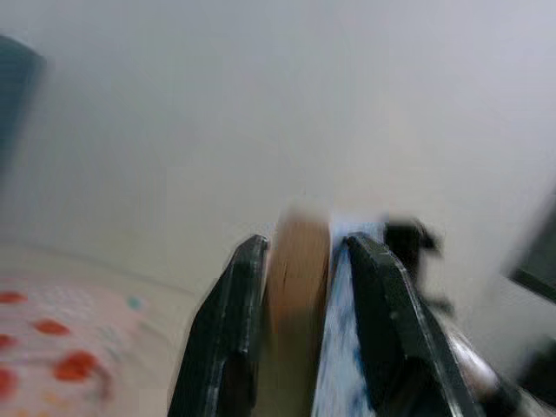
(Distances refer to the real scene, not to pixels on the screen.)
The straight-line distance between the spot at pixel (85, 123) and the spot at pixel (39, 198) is twenty-one centimetres.
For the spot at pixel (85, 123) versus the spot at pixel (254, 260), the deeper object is the spot at pixel (85, 123).
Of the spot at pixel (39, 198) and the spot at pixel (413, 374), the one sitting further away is the spot at pixel (39, 198).
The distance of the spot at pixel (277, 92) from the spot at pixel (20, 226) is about seventy centimetres.
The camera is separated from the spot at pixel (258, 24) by eighty-two centimetres.
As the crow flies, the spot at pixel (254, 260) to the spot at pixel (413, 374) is four centimetres.
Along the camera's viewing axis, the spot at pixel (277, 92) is eighty-seven centimetres out.
